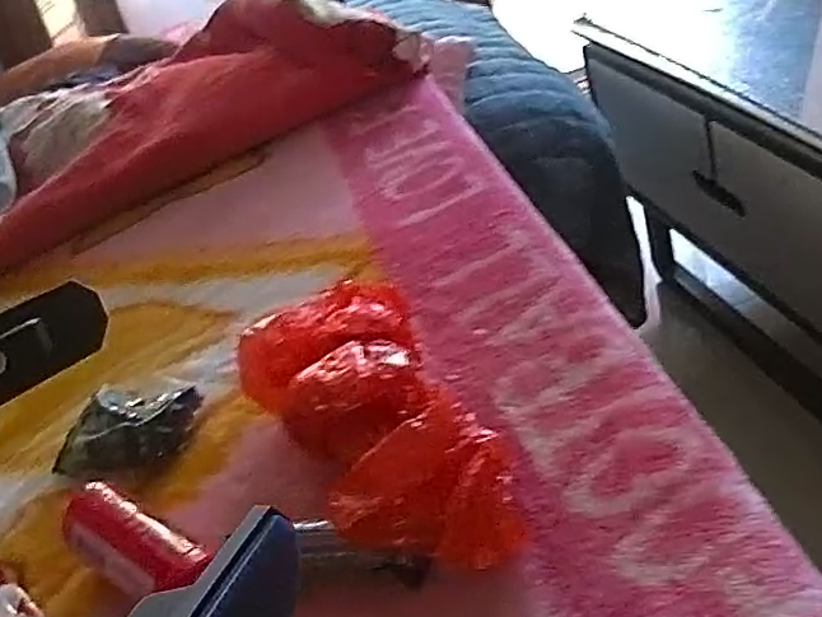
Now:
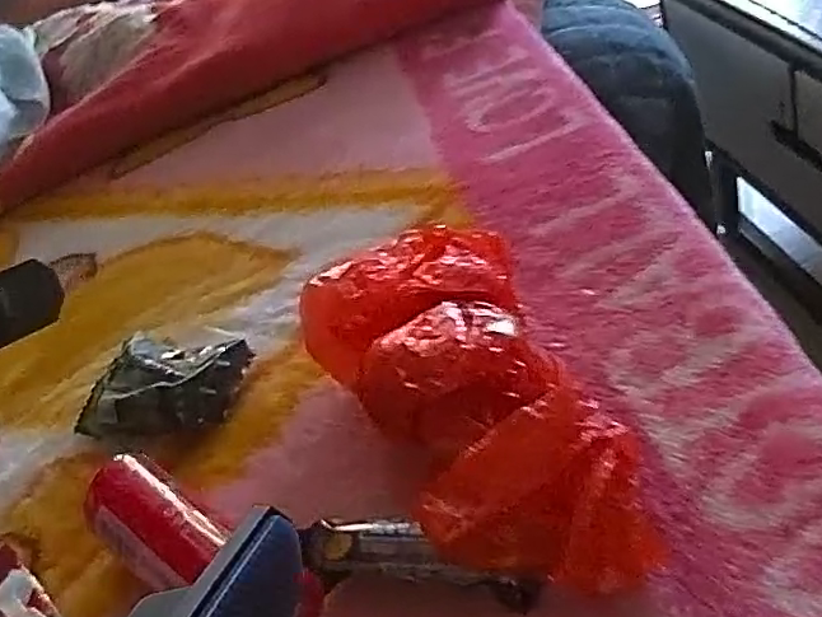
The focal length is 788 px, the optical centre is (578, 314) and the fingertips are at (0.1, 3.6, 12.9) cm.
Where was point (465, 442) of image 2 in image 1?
[362, 450]
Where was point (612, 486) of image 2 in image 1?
[481, 481]
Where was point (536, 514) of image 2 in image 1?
[421, 506]
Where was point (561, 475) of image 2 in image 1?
[439, 473]
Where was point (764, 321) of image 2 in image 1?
[625, 346]
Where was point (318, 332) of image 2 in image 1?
[253, 375]
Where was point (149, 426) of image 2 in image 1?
[116, 462]
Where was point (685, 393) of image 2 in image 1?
[555, 409]
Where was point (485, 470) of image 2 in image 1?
[377, 471]
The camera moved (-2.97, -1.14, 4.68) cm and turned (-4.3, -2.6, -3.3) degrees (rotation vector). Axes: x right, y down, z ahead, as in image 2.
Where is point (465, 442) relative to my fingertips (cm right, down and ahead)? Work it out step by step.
Same point in image 1: (362, 450)
Lens distortion: too large to triangulate
Estimated depth ≈ 19.9 cm
Right of the camera = (x − centre x) × depth ÷ focal length = (465 − 578) × 19.9 ÷ 788 = -2.9 cm
Down from the camera = (y − centre y) × depth ÷ focal length = (442 − 314) × 19.9 ÷ 788 = 3.2 cm
Offset = (right, down, depth) − fingertips = (-2.9, 3.2, 19.9) − (0.1, 3.6, 12.9) = (-3.0, -0.4, 7.0) cm
If I closed now, would that point be between the fingertips? no
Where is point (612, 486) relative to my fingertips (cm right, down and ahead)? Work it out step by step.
Same point in image 1: (481, 481)
Lens distortion: small
With the camera's turn undone = (481, 481) rotated by (4.3, 2.6, 3.3) degrees = (511, 415)
Shift in x = 511 − 612 = -101 px
Pixels from centre = 511 − 578 = -67 px
Depth = (focal length × move right − pixels from centre × move ahead) ÷ shift = (788 × (-2.97) − (-67) × 4.68) ÷ (-101) = (-2340.36 − (-313.56)) ÷ (-101) = -2026.8 ÷ (-101) = 20.1 cm
Right of the camera = (x − centre x) × depth ÷ focal length = (612 − 578) × 20.1 ÷ 788 = 0.9 cm
Down from the camera = (y − centre y) × depth ÷ focal length = (486 − 314) × 20.1 ÷ 788 = 4.4 cm
Offset = (right, down, depth) − fingertips = (0.9, 4.4, 20.1) − (0.1, 3.6, 12.9) = (0.8, 0.8, 7.2) cm
If I closed now, would that point be between the fingertips? no
